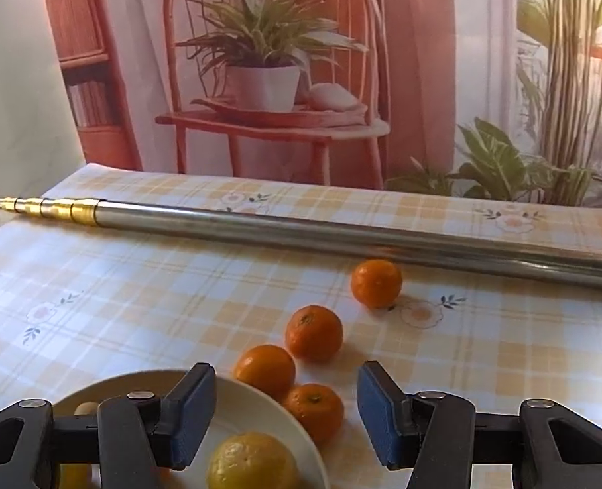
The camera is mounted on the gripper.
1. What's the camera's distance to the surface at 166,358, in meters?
0.344
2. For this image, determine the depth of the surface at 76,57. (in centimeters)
94.9
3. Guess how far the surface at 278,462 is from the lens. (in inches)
8.6
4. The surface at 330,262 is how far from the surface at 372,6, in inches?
18.7
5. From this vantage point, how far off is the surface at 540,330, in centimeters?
32.6
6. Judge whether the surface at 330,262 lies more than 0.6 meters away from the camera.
no
